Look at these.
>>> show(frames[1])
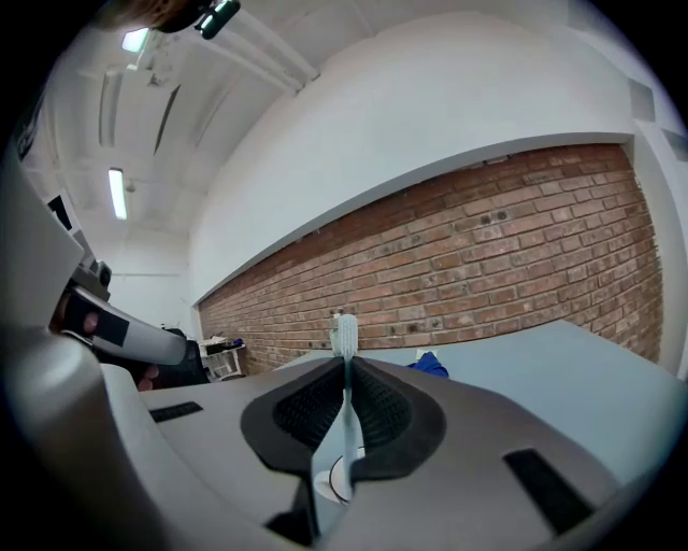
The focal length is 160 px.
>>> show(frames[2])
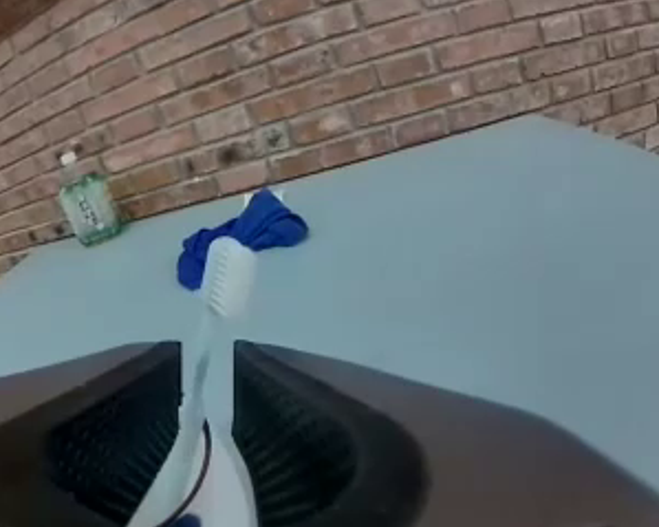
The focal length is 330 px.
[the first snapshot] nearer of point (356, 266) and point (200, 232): point (356, 266)
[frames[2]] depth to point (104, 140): 57.2 centimeters
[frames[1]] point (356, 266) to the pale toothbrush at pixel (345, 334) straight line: 69.9 centimeters
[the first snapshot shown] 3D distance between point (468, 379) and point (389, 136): 90.9 centimeters
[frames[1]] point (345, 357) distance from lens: 10.4 centimeters
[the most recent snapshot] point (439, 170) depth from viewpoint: 55.0 centimeters
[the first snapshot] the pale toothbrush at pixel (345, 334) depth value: 10.7 centimeters
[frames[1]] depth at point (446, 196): 57.2 centimeters
